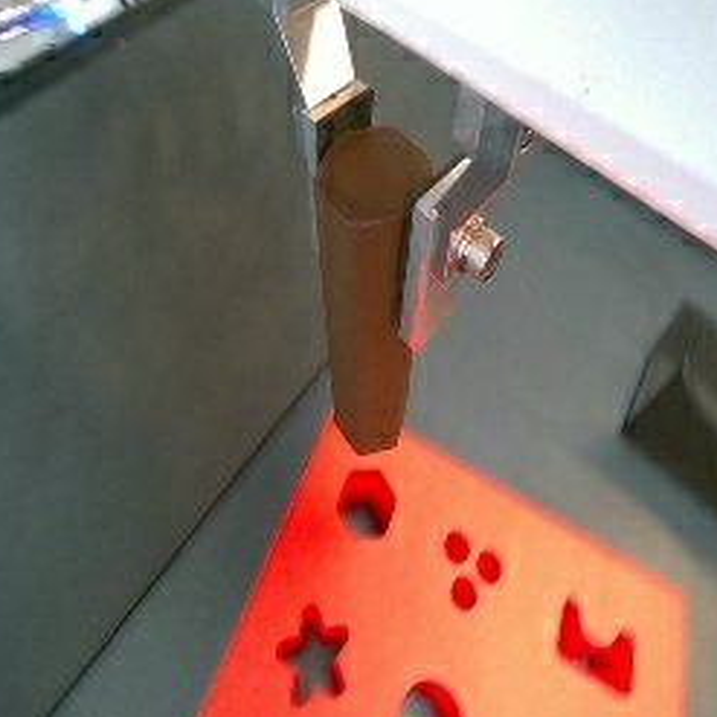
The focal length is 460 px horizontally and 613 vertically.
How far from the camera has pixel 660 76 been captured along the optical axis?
61mm

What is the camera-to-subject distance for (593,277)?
1.446ft

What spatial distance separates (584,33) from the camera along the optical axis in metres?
0.066

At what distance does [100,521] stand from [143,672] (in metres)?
0.075

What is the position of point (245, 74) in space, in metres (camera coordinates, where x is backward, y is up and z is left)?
(-0.310, 0.146, 0.078)

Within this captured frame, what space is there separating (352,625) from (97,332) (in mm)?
194

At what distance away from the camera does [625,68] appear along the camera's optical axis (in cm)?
6.3

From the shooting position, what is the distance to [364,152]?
129 millimetres

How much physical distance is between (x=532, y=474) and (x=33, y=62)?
0.385 m

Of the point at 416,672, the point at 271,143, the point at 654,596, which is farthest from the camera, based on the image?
the point at 271,143

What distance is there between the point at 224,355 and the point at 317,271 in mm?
90

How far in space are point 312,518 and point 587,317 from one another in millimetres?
297

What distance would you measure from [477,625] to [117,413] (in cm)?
23.1

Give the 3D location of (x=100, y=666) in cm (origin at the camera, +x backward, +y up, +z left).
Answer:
(-27.2, -14.2, 15.9)

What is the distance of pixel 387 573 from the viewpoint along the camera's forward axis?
0.857ft

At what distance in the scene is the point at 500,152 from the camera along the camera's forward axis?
3.96 inches

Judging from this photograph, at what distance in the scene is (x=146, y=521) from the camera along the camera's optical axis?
0.936 ft

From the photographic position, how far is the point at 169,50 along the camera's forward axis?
0.918 feet

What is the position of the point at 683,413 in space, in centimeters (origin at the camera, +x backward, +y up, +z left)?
(-32.3, -2.9, -23.0)

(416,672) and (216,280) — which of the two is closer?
(416,672)

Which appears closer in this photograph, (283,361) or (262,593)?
(262,593)

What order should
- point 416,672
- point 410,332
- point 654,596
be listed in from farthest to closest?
1. point 654,596
2. point 416,672
3. point 410,332
